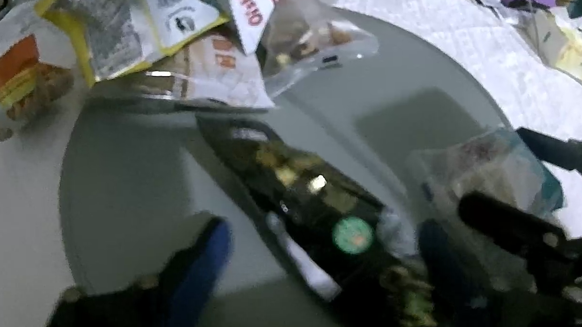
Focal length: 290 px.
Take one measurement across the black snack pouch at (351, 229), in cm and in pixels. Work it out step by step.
Real size ≈ 3.6 cm
Edges: (306, 262), (385, 206)
Size in pixels = √((385 - 306)² + (262 - 206)²) = 97 px
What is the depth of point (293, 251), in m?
0.107
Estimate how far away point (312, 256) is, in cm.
10.4
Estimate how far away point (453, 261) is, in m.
0.081
